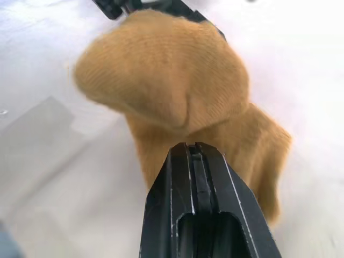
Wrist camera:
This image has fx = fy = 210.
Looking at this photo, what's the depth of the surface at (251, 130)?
98 millimetres
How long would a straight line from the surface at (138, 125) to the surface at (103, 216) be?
65 millimetres
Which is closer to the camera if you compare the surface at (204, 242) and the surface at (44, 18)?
the surface at (204, 242)
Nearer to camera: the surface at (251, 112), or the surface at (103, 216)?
the surface at (251, 112)
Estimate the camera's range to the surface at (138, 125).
99 millimetres
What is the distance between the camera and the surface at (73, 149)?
147 millimetres
